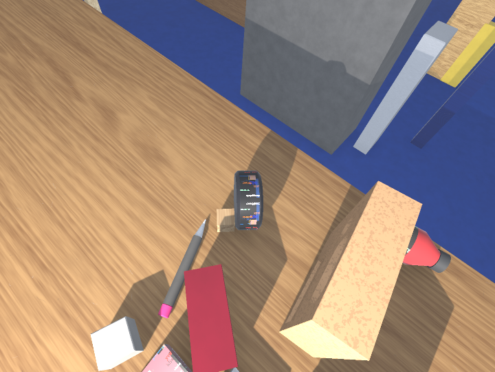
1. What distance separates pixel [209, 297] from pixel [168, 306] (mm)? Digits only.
80
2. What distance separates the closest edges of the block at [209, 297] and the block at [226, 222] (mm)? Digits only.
69
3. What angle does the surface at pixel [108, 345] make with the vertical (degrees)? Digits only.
90
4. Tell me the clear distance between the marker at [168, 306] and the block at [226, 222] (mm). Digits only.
17
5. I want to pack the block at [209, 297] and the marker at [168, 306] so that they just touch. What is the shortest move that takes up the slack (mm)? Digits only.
9
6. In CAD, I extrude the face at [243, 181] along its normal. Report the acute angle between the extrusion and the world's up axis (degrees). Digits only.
7
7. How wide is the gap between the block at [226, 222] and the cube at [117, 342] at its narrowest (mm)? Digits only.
152
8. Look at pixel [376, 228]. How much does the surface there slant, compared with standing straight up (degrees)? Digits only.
90
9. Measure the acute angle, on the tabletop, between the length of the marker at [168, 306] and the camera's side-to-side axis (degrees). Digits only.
72
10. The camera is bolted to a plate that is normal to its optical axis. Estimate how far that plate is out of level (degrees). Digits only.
32
